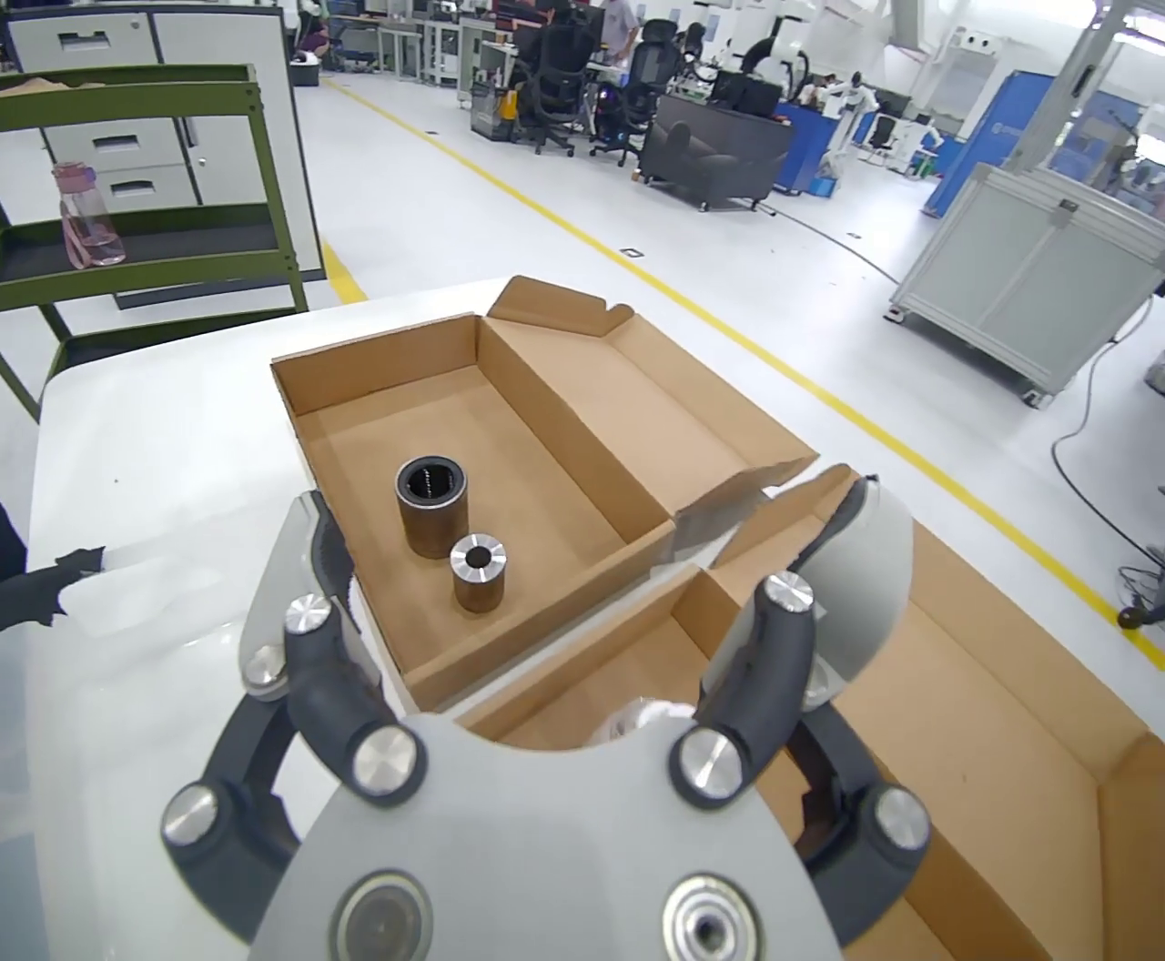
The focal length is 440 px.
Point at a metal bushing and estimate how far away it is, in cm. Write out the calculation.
Pixel: (430, 485)
Edges: (430, 456), (433, 558)
Size in pixels = √((433 − 430)² + (558 − 456)²) = 102 px
Real size ≈ 8.2 cm
Depth = focal length × real size ÷ size in pixels = 440 × 8.2 ÷ 102 = 35.4 cm
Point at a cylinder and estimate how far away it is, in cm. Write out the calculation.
Pixel: (479, 559)
Edges: (478, 533), (478, 612)
Size in pixels = 612 − 533 = 79 px
Real size ≈ 5.9 cm
Depth = focal length × real size ÷ size in pixels = 440 × 5.9 ÷ 79 = 32.9 cm
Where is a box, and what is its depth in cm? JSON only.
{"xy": [604, 451], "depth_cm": 37.0}
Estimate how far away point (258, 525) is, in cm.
35.2
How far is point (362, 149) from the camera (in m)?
2.862
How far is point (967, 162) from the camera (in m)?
3.413
